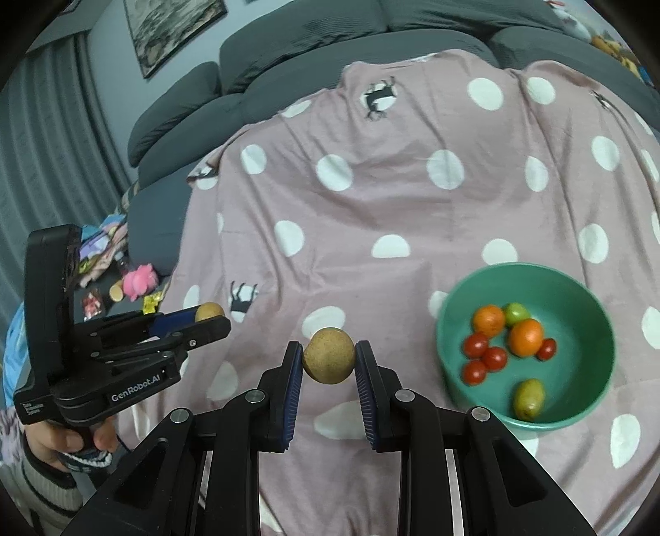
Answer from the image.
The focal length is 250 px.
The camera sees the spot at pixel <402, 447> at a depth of 62 millimeters.
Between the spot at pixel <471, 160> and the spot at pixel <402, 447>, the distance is 453 millimeters.
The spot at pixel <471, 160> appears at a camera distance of 354 millimeters.
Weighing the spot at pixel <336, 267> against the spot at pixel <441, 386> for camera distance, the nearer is the spot at pixel <441, 386>.
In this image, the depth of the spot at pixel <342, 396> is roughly 277 millimeters.
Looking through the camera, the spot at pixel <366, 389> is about 86 millimeters away.
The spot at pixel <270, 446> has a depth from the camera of 62 millimeters.
